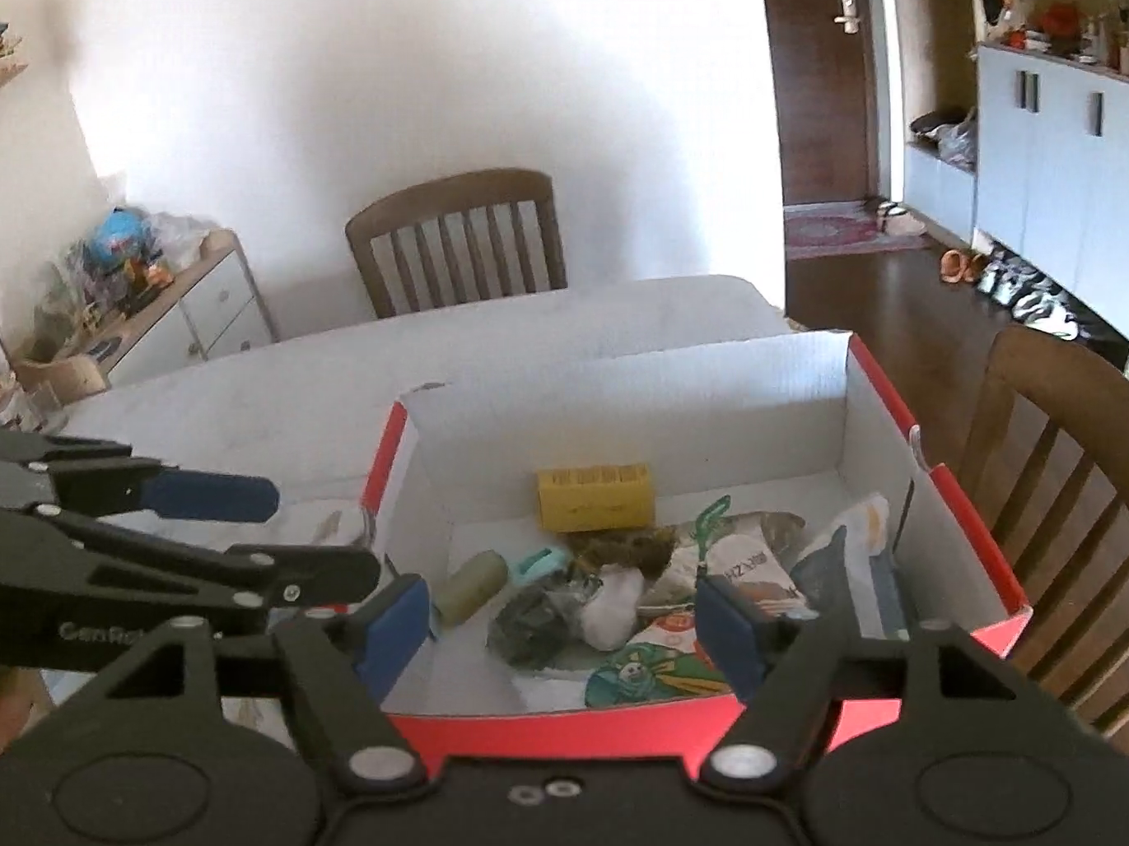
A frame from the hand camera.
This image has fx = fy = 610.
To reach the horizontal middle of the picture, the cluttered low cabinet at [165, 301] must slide right.
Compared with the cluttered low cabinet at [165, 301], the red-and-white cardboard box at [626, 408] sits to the right in the photo.
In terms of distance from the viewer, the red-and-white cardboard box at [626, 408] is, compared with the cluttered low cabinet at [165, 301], closer.
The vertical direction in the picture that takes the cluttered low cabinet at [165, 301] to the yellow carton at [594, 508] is down.
